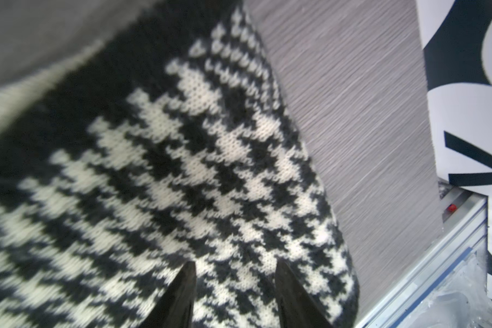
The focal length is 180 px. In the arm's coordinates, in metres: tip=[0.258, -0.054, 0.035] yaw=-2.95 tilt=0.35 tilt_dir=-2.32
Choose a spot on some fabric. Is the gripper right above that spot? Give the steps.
Fabric: at (151, 168)
Going straight down, the gripper lands at: (233, 238)
Error right in the picture: about -0.042 m
Error up in the picture: about 0.048 m
Picture right, in the arm's axes = (cos(yaw), sin(yaw)) = (cos(-2.95), sin(-2.95)) = (-0.982, -0.190)
Picture up, in the arm's axes = (-sin(yaw), cos(yaw)) = (0.190, -0.982)
Move = error right * picture right + error up * picture up = -0.042 * (-0.982, -0.190) + 0.048 * (0.190, -0.982) = (0.050, -0.039) m
New position = tip + move = (0.258, -0.054) + (0.050, -0.039) = (0.308, -0.093) m
Distance to move = sqrt(0.050^2 + (-0.039)^2) = 0.063 m
Lined up (within 0.02 m)? 0.063 >= 0.02, so no
